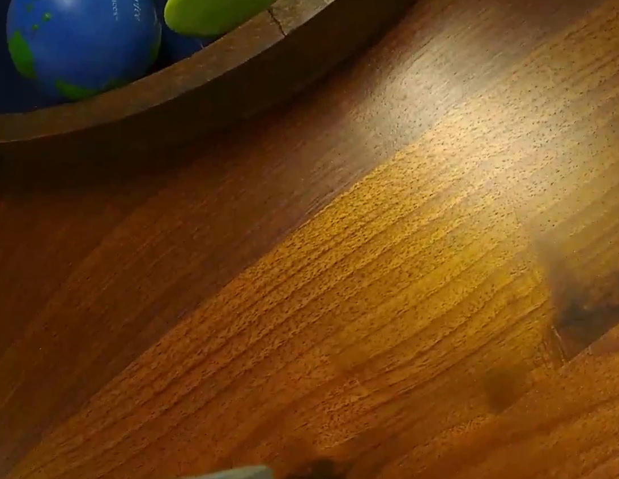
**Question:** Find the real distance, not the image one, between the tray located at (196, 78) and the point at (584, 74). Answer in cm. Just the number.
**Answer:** 17.2

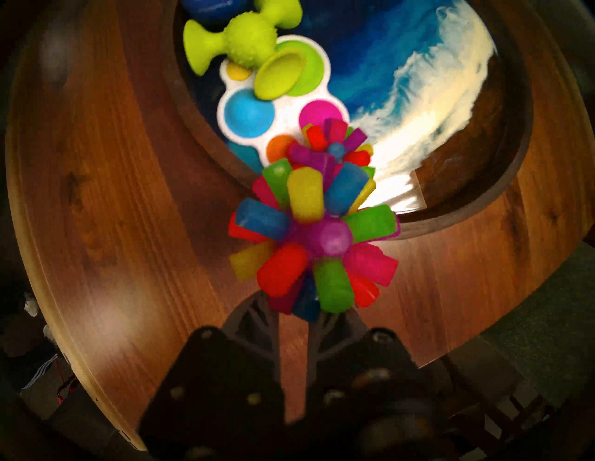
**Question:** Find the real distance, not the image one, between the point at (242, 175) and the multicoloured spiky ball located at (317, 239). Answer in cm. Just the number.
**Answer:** 11.8

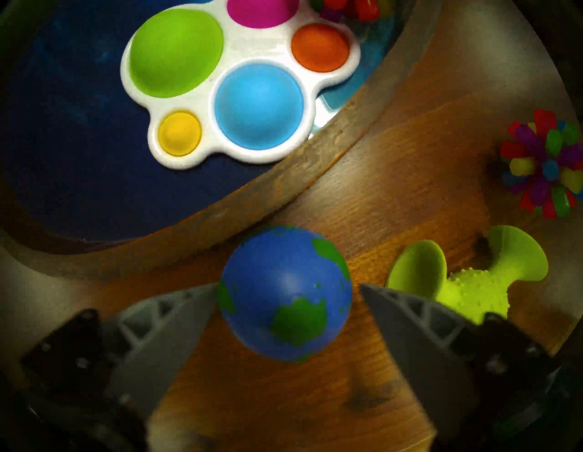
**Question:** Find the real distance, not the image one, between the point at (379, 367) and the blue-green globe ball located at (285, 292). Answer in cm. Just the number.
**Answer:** 12.9

